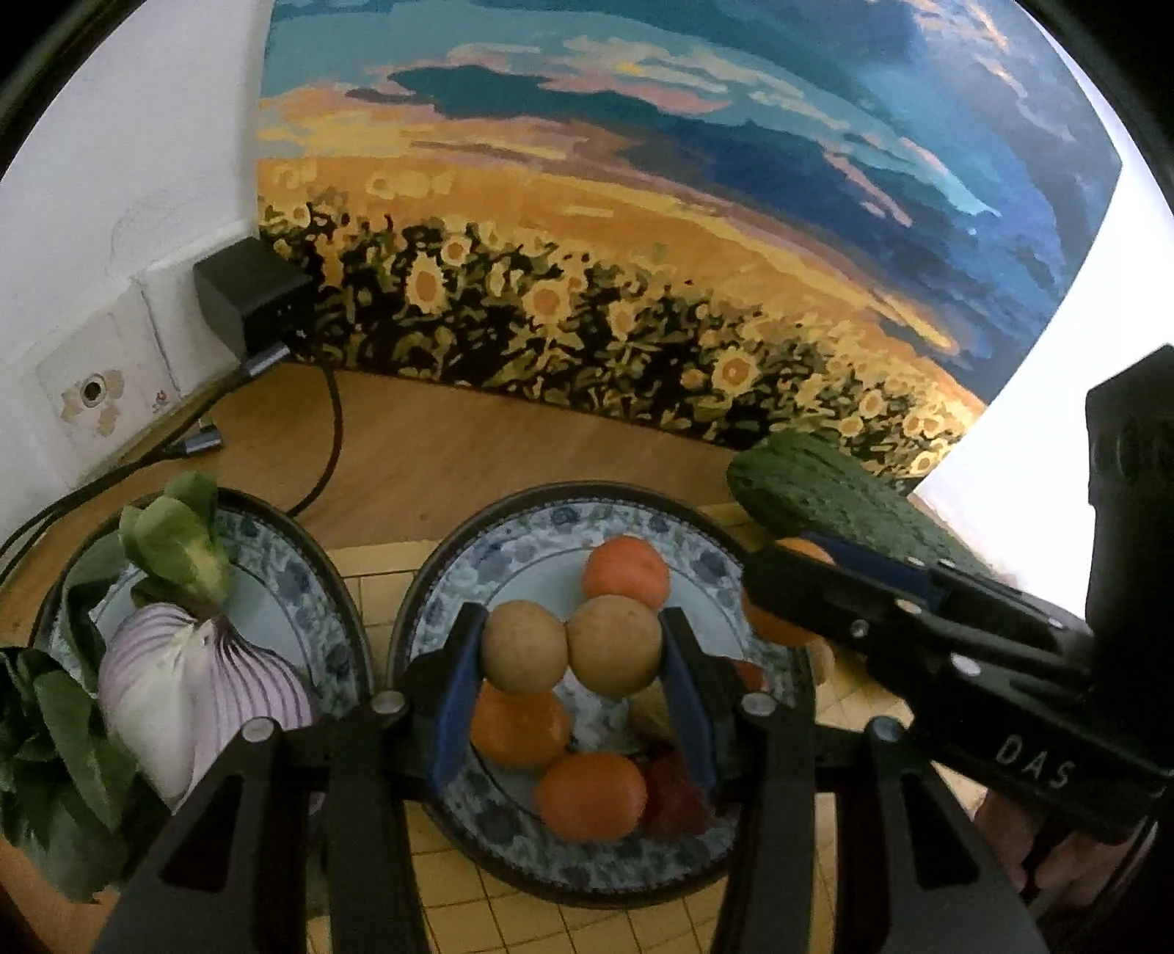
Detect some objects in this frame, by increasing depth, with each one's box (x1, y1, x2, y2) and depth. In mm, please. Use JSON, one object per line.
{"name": "dark red fruit", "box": [641, 750, 718, 841], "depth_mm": 121}
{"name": "green leafy vegetable", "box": [164, 471, 218, 533], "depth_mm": 123}
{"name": "orange tangerine", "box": [470, 681, 572, 770], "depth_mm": 127}
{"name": "black power adapter", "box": [193, 237, 316, 362], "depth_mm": 148}
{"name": "blue patterned plate", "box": [34, 489, 371, 716], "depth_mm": 149}
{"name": "blue patterned plate", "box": [389, 483, 812, 906], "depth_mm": 185}

